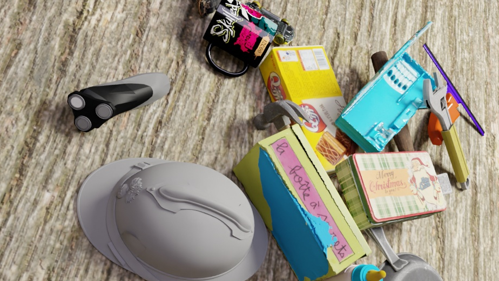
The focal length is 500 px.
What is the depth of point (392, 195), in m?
0.785
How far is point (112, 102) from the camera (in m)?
0.678
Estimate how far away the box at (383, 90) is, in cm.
83.7
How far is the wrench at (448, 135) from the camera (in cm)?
94.2
